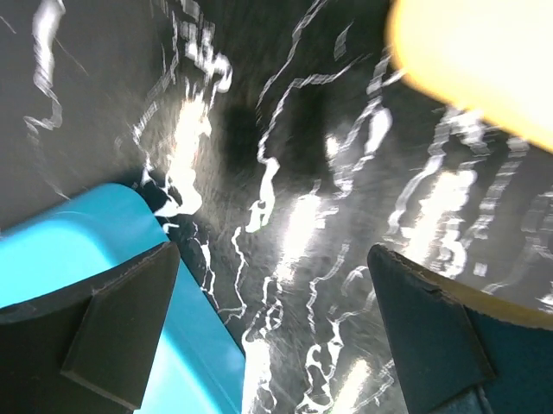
How far is the surface at column 356, row 171 located from the surface at column 416, row 244? Round it.
0.07 meters

What distance is the surface at column 356, row 171 from the camera at? Round it.
0.22 meters

How far is the surface at column 397, row 72 to the surface at column 65, row 28? Round it.
0.19 meters

How far does the camera sit from the surface at column 324, row 69? Round it.
0.20 meters

Depth reading at the surface at column 416, row 244? Round it.
0.24 meters

The surface at column 81, row 20 is how far from the camera? Round it.
0.18 meters

